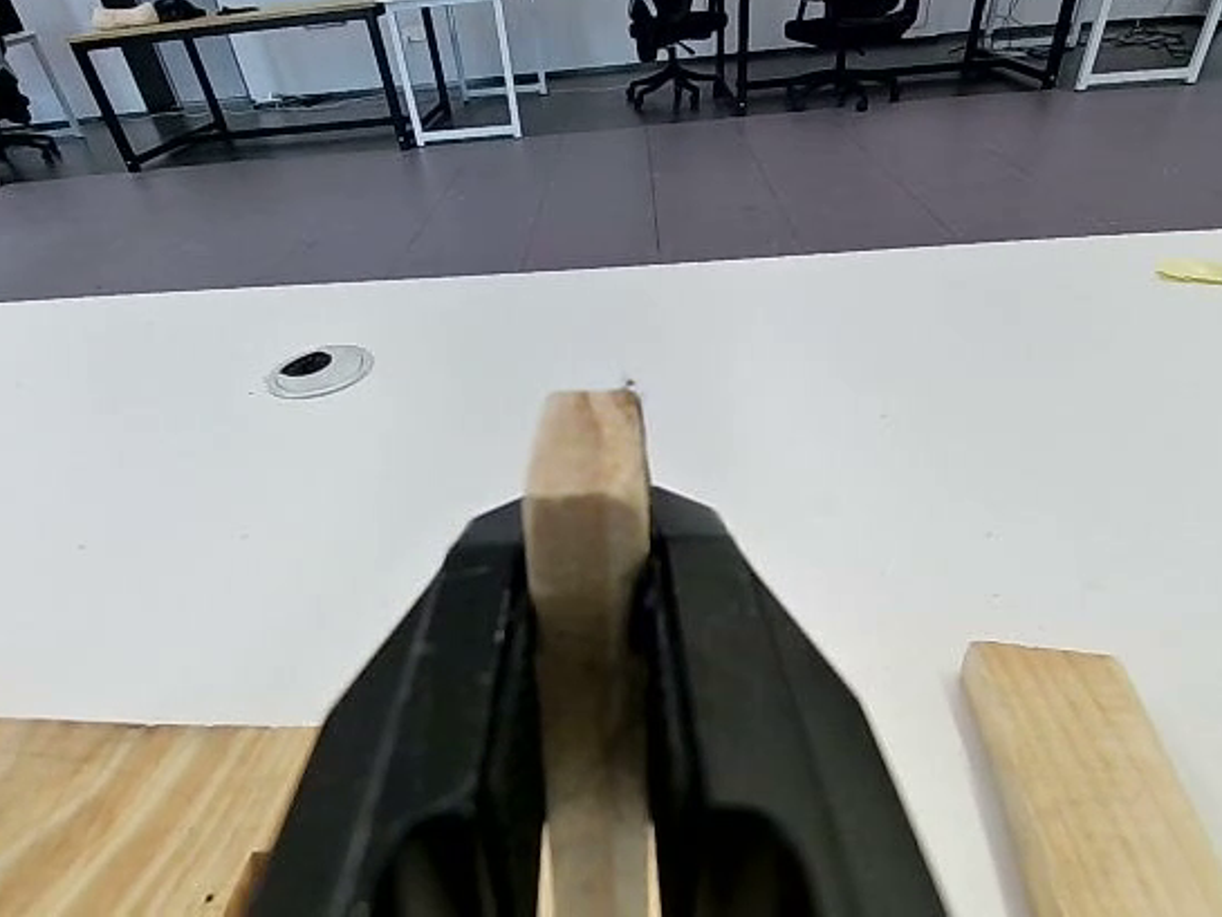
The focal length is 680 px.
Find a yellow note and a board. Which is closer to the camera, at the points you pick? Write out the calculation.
Yellow note: at (1205, 272), depth ≈ 37.5 cm
Board: at (1111, 844), depth ≈ 15.2 cm
Compare the depths: 15.2 < 37.5
Answer: board
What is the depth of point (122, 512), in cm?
31.7
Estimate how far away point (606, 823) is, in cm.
8.0
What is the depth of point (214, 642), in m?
0.25
